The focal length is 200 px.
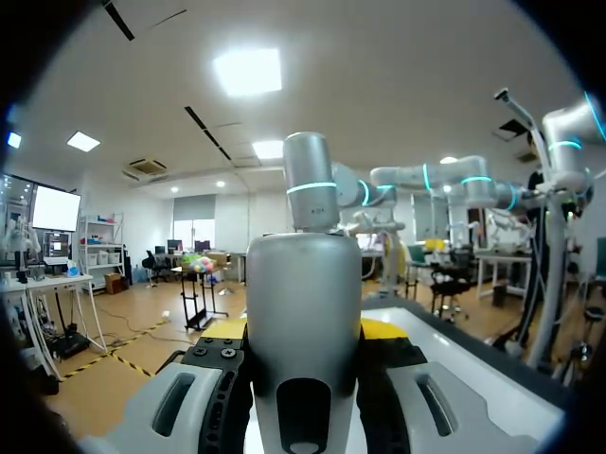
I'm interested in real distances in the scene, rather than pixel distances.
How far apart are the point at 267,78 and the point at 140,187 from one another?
441.8 cm

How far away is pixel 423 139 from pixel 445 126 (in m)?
0.553

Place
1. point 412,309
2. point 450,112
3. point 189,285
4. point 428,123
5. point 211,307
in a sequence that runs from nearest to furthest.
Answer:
point 412,309, point 450,112, point 428,123, point 211,307, point 189,285

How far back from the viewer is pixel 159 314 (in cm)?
215.2

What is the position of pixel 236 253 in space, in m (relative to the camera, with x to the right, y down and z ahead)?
(-1.802, 0.507, 4.834)

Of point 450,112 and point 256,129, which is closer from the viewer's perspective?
point 450,112

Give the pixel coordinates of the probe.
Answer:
[303,285]

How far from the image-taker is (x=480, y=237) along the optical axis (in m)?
3.818

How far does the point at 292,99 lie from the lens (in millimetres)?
1951

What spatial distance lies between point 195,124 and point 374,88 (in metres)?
2.294

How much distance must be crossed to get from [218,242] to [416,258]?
4.495 meters

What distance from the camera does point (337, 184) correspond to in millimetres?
427

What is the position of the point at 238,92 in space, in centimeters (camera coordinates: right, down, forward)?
(-71.7, -146.5, 160.0)

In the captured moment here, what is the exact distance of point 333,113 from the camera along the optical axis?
2232 millimetres

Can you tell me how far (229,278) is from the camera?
4.848m

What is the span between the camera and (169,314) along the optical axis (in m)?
2.245

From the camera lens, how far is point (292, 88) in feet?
5.708

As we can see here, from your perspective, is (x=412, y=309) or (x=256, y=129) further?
(x=256, y=129)
